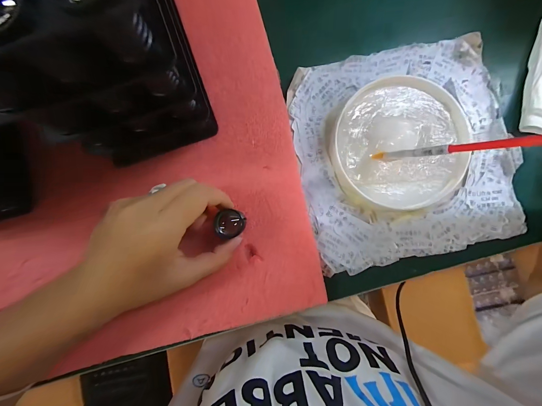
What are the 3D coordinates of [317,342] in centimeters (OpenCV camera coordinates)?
(5.9, 17.6, 30.3)

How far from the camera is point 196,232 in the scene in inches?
8.08

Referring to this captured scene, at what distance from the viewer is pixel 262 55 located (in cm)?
22.7

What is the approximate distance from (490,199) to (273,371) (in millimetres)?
281

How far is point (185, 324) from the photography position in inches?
8.44

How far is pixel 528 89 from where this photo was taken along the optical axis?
22.9 centimetres

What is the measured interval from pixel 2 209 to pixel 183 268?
0.645 feet

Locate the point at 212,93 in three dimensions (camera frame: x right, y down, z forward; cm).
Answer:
(-5.4, -10.2, 22.5)

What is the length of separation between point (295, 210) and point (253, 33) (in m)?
0.167

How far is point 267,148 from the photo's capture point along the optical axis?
22.5 centimetres

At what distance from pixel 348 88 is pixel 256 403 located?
316 mm

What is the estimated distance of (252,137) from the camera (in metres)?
0.225

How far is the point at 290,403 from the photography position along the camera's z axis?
0.236 metres

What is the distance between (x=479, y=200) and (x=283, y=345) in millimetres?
261

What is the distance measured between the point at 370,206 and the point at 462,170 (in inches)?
3.34

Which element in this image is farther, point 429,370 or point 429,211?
point 429,370

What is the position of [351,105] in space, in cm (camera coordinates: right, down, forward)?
(7.2, -8.8, 21.8)

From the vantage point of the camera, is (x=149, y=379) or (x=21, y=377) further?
(x=149, y=379)

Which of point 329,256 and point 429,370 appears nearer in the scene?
point 329,256

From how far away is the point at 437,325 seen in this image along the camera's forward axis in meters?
0.610

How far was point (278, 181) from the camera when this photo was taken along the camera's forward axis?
22.3 centimetres

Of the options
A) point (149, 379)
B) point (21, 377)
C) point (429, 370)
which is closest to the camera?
point (21, 377)

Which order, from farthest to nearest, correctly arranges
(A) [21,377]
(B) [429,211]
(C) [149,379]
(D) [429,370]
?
(C) [149,379] > (D) [429,370] > (B) [429,211] > (A) [21,377]
